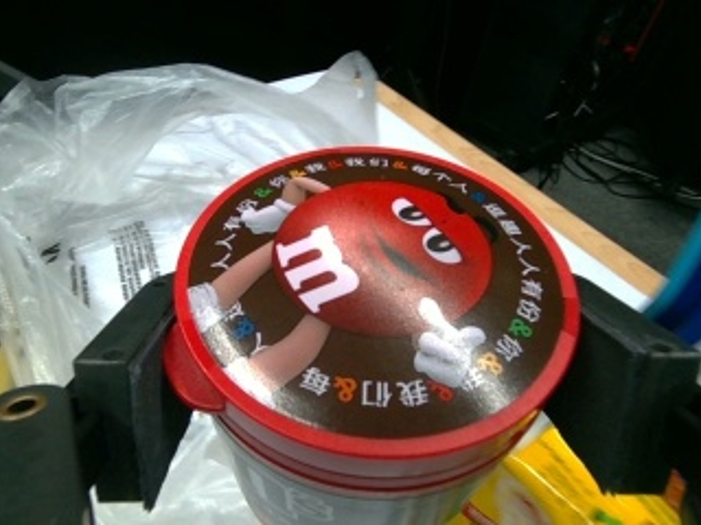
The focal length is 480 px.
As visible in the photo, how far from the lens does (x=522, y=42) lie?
1482 mm

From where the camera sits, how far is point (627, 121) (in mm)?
1886

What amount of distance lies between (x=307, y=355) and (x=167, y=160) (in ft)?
1.17

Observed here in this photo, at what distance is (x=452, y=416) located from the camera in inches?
2.48

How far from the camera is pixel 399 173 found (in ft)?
0.31

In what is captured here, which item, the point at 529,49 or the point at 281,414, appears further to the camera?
the point at 529,49

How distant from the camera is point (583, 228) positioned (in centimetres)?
46.8

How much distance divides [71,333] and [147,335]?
21.0 cm

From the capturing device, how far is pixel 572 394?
82 mm

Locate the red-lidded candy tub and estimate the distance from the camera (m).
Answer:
[373,296], 0.074 m

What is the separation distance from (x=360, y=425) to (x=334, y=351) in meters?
0.01

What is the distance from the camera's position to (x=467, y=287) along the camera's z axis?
77 mm

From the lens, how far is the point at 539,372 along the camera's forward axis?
6.8cm

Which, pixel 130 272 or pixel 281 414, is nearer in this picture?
pixel 281 414

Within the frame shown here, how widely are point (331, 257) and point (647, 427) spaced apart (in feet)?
0.17

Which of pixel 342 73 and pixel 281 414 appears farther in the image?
pixel 342 73

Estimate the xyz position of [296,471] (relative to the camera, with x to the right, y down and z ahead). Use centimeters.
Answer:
(-0.8, 2.9, 6.6)

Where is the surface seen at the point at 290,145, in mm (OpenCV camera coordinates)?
(-46, -88, 354)
